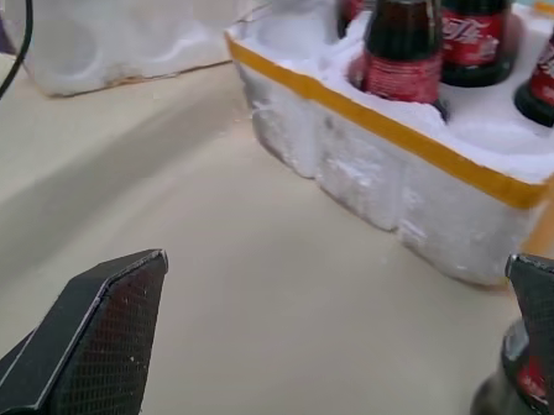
1. Is the camera more than 3.1 centimeters away from the spot at <59, 357>? Answer yes or no.
yes
2. is the spot at <417, 161> nearer to camera compared to the spot at <392, 255>
Answer yes or no.
yes
3. Which one is more distant from the lens: the spot at <369, 54> or the spot at <110, 157>?
the spot at <110, 157>
4. what depth is the spot at <430, 236> at
Round it.
30 centimeters
5. Need depth of the spot at <497, 75> from the camera. Round it.
34 centimeters
6. Any idea how far the spot at <417, 161> is from the spot at <110, 157>? Round it.
29 centimeters
